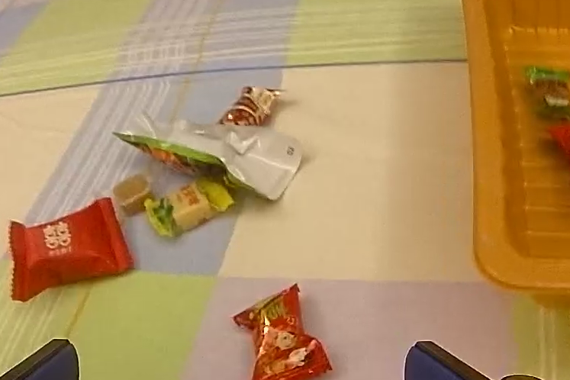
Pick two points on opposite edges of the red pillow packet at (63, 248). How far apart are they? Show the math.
Actual size ≈ 6.4 cm
Edge pixels: (12, 263), (122, 232)
Size in pixels = √((122 − 12)² + (263 − 232)²) = 114 px
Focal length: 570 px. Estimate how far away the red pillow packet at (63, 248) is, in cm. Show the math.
Depth = focal length × actual size ÷ size in pixels = 570 × 6.4 ÷ 114 = 32.0 cm
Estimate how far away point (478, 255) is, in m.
0.182
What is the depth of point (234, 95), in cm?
38.4
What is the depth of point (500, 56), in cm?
31.9
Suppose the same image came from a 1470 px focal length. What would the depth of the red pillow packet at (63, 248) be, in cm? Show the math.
Depth = focal length × actual size ÷ size in pixels = 1470 × 6.4 ÷ 114 = 82.5 cm
